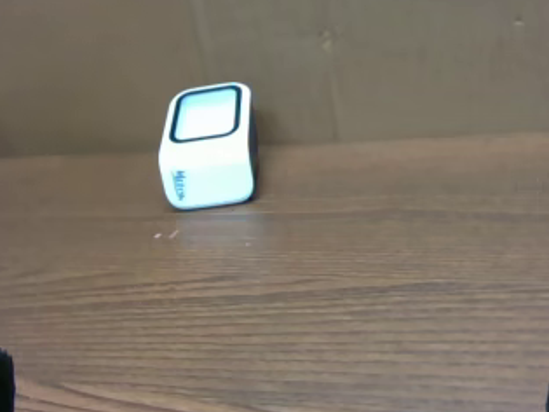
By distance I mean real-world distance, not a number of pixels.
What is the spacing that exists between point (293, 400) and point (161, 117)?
470 millimetres

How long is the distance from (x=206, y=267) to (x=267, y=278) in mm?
58

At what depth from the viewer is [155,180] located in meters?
0.642

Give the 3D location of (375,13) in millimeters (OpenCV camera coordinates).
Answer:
(104, -197, 564)

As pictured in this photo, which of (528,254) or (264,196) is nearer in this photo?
(528,254)

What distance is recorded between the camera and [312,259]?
453 mm

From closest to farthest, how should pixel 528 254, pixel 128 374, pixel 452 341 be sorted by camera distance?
pixel 452 341 → pixel 128 374 → pixel 528 254

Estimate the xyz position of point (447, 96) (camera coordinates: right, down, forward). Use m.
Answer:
(0.181, -0.114, 0.583)

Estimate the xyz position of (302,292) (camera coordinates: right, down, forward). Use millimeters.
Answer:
(21, 62, 417)

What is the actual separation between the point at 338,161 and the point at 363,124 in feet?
0.201

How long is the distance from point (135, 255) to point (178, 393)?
0.180 m

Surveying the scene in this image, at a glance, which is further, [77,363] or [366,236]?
[366,236]

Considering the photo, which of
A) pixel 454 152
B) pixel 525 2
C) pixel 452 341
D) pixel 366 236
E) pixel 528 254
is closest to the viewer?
pixel 452 341

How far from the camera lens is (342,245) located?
46.2 cm

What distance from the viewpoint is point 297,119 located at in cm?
65.4

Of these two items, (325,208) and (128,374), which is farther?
(325,208)

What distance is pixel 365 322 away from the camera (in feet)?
1.237

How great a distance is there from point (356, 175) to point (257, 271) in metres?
0.168

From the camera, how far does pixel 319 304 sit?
0.402 metres

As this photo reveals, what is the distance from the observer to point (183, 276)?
0.464 metres

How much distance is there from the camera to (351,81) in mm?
609

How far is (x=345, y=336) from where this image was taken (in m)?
0.371
